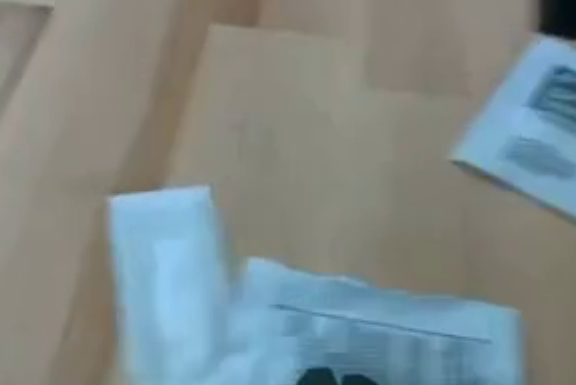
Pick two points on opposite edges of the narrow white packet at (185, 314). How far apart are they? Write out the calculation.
Physical span ≈ 2.1 cm
Edges: (119, 322), (229, 310)
Apparent span = √((229 - 119)² + (322 - 310)²) = 111 px
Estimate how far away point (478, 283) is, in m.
0.136
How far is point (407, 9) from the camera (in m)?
0.191
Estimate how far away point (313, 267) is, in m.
0.135
